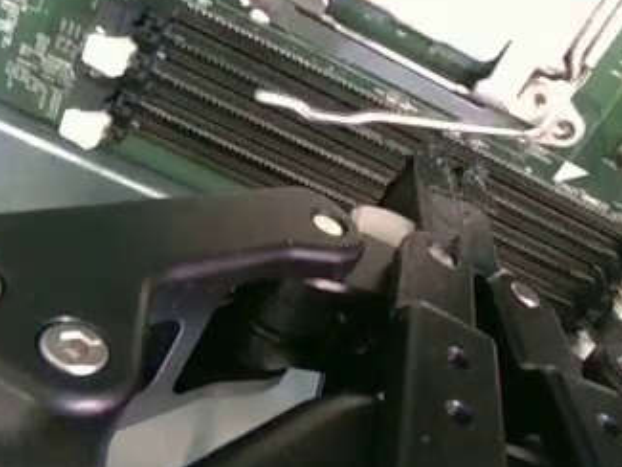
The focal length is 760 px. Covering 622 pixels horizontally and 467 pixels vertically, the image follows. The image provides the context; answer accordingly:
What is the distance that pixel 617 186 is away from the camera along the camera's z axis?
195 millimetres

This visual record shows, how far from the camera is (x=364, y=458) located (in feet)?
0.258

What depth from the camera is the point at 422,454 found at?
0.238 feet

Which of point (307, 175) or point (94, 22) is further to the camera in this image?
point (307, 175)

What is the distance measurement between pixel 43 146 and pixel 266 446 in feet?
0.481

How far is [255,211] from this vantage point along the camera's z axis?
105 millimetres

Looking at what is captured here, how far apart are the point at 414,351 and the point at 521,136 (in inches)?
4.57

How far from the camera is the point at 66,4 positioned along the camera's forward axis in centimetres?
18.7

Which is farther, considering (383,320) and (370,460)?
(383,320)

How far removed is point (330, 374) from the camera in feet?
0.367

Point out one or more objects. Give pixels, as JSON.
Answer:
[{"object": "thin wire locking lever", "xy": [351, 117]}]

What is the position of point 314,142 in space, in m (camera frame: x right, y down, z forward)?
(0.001, -0.023, 0.197)

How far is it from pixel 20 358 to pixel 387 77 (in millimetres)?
135

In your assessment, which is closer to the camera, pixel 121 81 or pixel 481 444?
pixel 481 444

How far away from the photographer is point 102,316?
7.6 cm

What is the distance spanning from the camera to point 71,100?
18.2 centimetres

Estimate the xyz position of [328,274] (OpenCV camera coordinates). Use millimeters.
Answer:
(3, 6, 107)

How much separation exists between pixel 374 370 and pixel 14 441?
46mm
